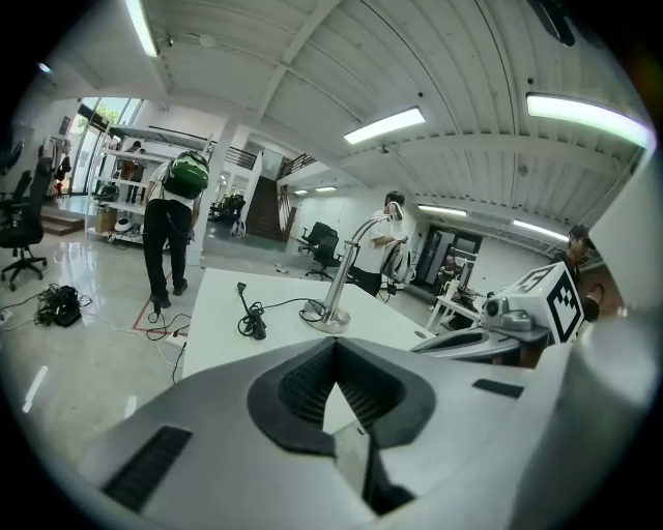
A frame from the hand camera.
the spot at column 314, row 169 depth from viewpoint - 13.4 feet
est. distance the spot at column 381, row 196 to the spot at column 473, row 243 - 10.8 feet
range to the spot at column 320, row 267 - 12.4 feet
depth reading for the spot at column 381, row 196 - 12.1 feet
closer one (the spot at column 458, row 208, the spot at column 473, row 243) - The spot at column 458, row 208
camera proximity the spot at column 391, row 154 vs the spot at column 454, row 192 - The spot at column 391, row 154
